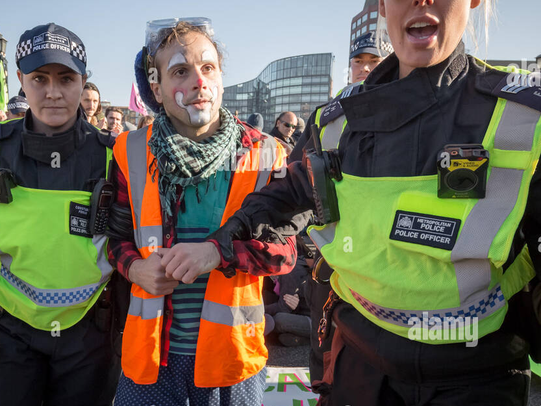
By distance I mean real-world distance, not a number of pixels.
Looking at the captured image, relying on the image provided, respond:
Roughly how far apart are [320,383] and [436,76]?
1133mm

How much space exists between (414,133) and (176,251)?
0.88 metres

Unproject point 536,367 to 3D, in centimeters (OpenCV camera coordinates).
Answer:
(207, 129, 363)

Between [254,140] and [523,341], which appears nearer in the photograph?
[523,341]

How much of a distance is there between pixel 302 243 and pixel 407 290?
7.21 feet

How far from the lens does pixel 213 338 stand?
1.70 metres

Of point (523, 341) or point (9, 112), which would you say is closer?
point (523, 341)

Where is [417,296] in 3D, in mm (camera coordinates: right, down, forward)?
(410, 260, 1278)

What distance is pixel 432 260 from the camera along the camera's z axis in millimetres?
1271

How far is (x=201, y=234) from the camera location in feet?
5.94

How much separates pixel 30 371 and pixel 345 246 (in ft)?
4.59

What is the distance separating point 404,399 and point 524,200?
2.21 feet

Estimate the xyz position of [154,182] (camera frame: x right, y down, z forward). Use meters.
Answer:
(-0.47, -0.08, 1.79)

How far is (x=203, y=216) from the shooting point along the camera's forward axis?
183 cm

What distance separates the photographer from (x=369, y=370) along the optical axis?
144cm

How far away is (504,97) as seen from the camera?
4.18ft

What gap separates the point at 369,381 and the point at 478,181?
70cm

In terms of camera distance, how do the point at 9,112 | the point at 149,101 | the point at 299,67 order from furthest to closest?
the point at 299,67, the point at 9,112, the point at 149,101

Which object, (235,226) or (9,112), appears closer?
(235,226)

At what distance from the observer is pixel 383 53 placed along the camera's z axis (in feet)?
13.0

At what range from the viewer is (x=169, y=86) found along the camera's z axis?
1.85 metres

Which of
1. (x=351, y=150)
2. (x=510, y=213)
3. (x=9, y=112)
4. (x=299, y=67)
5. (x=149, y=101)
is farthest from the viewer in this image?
(x=299, y=67)

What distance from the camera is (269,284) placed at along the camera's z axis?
184 inches
